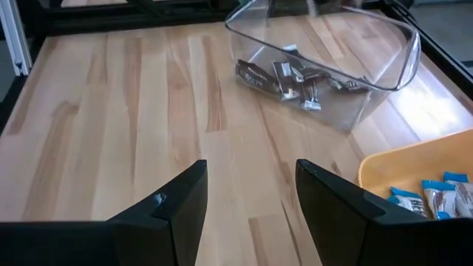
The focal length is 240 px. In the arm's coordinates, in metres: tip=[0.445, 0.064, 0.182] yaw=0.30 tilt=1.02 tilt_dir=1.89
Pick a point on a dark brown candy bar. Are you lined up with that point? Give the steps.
Dark brown candy bar: at (256, 77)
Where the gripper would land if lowered straight down: (249, 256)
Error right in the picture ≈ 0.018 m
Error up in the picture ≈ 0.248 m
Picture right, in the arm's axes = (cos(yaw), sin(yaw)) = (cos(0.30), sin(0.30)) = (0.955, 0.296)
Picture up, in the arm's axes = (-sin(yaw), cos(yaw)) = (-0.296, 0.955)
Move = error right × picture right + error up × picture up = 0.018 × (0.955, 0.296) + 0.248 × (-0.296, 0.955) = (-0.056, 0.242) m
New position = tip + move = (0.445, 0.064) + (-0.056, 0.242) = (0.389, 0.306) m
Length of the move = √((-0.056)² + 0.242²) = 0.248 m
Lined up (within 0.02 m)? 0.248 ≥ 0.02, so no
